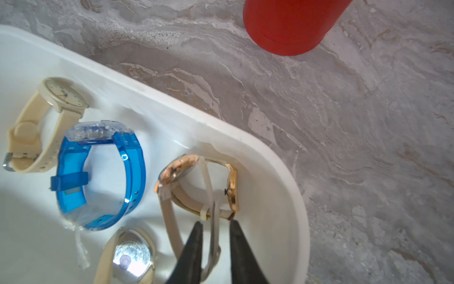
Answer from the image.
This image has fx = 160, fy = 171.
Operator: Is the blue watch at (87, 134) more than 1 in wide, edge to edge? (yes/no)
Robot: Yes.
